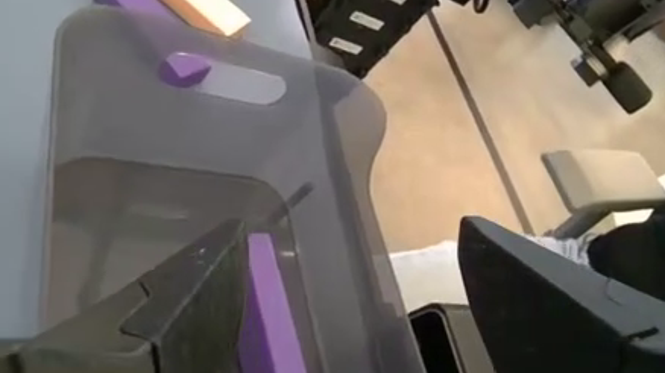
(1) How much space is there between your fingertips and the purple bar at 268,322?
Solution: approximately 3.9 inches
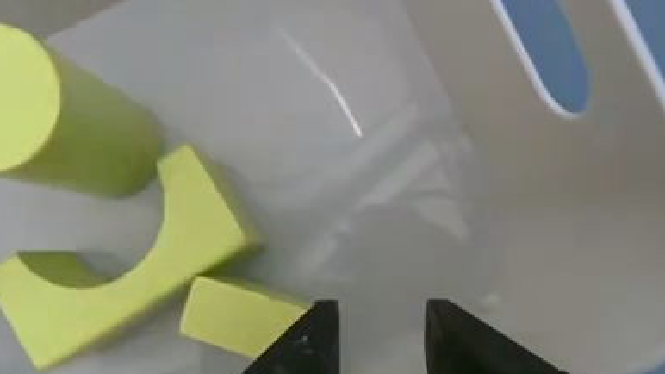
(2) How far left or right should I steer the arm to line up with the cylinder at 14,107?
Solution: 3.0 inches left
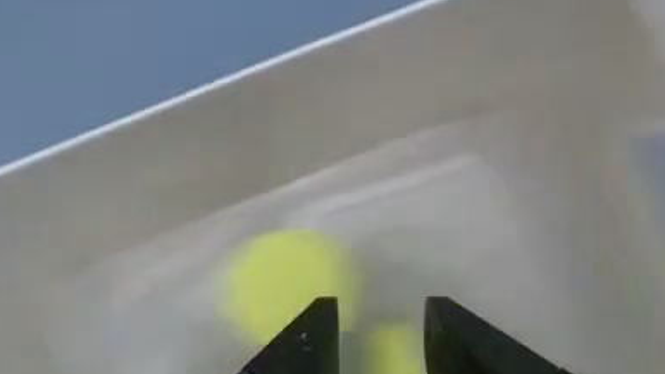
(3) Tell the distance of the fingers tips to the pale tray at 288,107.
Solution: approximately 4.5 inches
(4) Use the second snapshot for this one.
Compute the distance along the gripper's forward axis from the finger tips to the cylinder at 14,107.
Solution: approximately 0.8 inches
